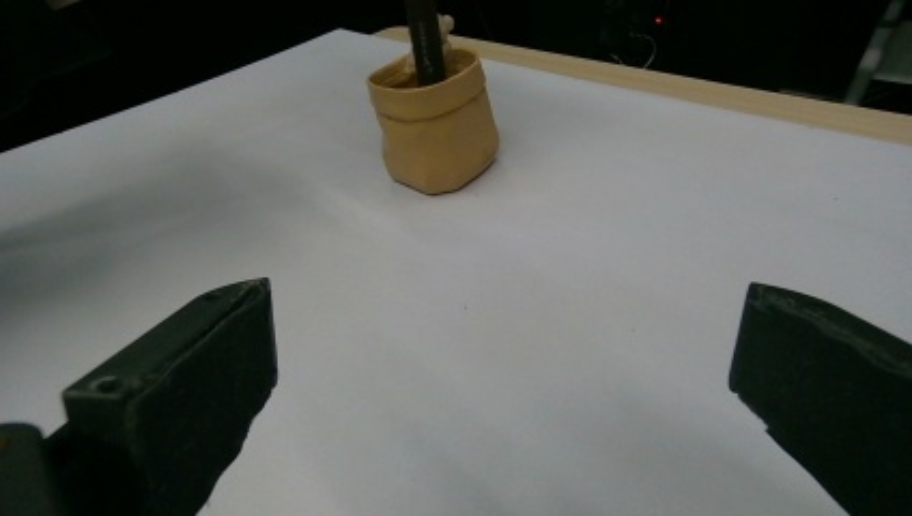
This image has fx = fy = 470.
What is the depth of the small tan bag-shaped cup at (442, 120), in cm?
32.5
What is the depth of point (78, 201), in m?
0.398
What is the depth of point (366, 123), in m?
0.431
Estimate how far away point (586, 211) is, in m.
0.292
